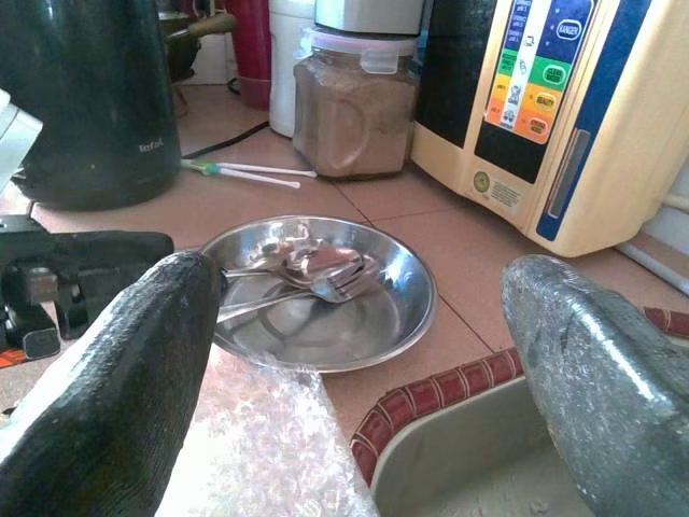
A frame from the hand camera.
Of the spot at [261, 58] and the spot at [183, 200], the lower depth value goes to the spot at [183, 200].
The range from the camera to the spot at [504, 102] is 35.5 cm.
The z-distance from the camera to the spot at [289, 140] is 57.6 cm.
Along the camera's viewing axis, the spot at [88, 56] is 33.7 cm out.
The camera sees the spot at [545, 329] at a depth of 7.9 cm.
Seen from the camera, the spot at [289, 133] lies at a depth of 57.3 cm.
